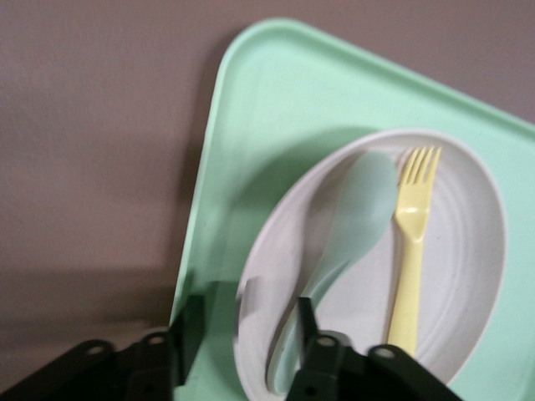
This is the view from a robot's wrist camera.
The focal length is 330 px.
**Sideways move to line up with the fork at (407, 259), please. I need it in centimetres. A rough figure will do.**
right: 10 centimetres

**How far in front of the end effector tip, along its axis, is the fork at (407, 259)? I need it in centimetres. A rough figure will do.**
5 centimetres

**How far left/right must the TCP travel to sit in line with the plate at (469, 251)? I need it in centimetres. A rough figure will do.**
right: 15 centimetres

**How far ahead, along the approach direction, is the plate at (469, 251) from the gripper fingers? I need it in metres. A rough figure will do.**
0.07 metres

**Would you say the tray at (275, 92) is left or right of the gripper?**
right

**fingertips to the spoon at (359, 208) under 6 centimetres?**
nope

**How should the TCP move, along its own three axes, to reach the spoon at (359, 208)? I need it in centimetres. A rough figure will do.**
right: 6 centimetres; up: 6 centimetres; forward: 1 centimetre

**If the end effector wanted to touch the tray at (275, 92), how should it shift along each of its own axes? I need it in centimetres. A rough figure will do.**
right: 1 centimetre; up: 12 centimetres; forward: 1 centimetre

